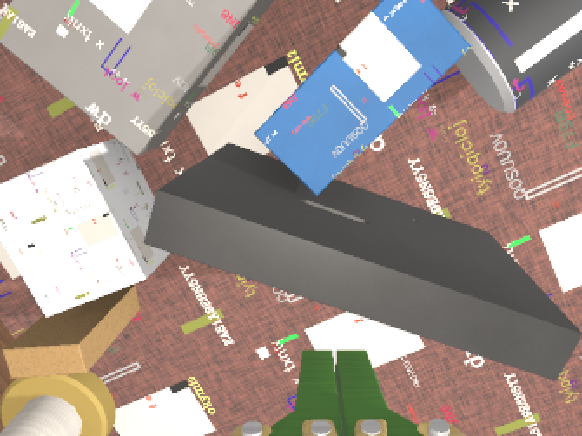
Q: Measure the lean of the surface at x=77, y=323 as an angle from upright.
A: 0 degrees
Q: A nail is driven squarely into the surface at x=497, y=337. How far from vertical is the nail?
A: 0 degrees
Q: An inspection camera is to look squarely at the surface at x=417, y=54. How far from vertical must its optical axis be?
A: 0 degrees
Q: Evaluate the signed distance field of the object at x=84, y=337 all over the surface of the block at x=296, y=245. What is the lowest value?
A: 11.2cm
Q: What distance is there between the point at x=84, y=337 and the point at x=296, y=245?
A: 17.8cm
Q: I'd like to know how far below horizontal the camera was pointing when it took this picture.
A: 73 degrees
